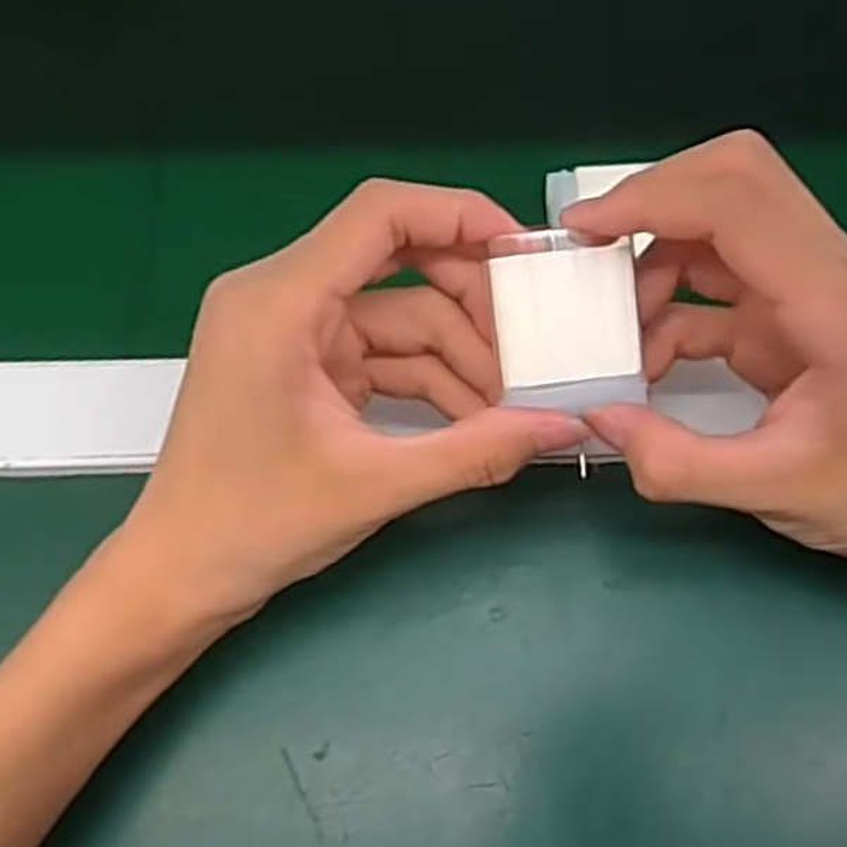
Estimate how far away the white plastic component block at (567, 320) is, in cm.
26.5
